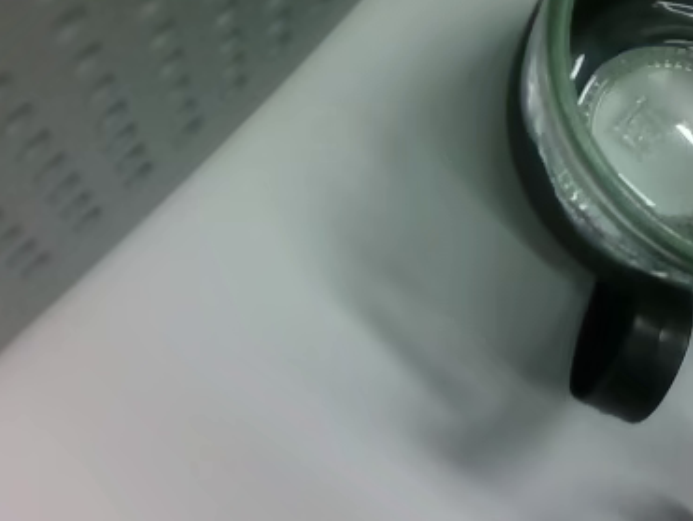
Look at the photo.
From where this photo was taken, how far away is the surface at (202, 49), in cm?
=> 16.2 cm.
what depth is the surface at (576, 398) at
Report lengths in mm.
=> 200 mm.
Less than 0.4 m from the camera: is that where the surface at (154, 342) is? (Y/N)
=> Y.
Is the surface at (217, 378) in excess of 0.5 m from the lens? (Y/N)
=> N.
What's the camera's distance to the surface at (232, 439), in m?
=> 0.215 m.
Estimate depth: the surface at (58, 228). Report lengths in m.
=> 0.176 m.
